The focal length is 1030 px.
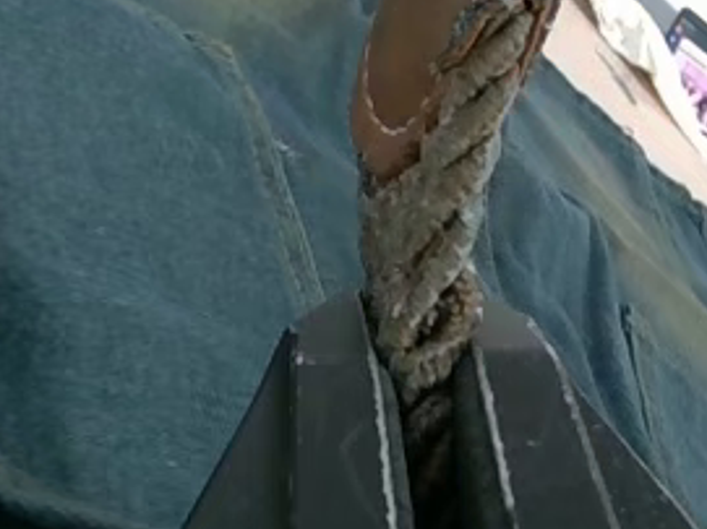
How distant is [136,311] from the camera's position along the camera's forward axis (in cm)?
18.4

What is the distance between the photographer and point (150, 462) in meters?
0.163

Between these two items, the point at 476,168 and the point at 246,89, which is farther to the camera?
the point at 246,89

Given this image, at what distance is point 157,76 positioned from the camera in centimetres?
23.9

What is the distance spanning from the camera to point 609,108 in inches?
25.25

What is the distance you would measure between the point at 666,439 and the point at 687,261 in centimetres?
20.7

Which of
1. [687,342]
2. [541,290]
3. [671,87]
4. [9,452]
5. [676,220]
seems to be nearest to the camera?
[9,452]

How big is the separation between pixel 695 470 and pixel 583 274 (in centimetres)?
7.7

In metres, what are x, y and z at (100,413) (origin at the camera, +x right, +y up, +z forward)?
(-0.040, -0.024, 0.162)

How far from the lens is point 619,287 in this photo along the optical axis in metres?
0.394

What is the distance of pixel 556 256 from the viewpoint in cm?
35.6

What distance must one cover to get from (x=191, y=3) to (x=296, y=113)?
4.0 cm

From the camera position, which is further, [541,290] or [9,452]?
[541,290]

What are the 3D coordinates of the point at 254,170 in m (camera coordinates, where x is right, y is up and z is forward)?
(-0.024, 0.023, 0.248)

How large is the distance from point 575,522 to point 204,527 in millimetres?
23

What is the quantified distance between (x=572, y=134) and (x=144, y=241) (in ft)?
1.181

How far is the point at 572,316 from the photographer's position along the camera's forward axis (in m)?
0.338

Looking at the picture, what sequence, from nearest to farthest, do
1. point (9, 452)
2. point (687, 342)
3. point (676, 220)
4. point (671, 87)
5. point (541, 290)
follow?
1. point (9, 452)
2. point (541, 290)
3. point (687, 342)
4. point (676, 220)
5. point (671, 87)

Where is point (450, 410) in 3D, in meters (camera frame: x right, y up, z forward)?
(0.007, -0.011, 0.076)

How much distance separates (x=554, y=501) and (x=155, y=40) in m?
0.204

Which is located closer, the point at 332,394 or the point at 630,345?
the point at 332,394

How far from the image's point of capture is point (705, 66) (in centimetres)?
96.2

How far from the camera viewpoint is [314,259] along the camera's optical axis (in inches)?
9.60
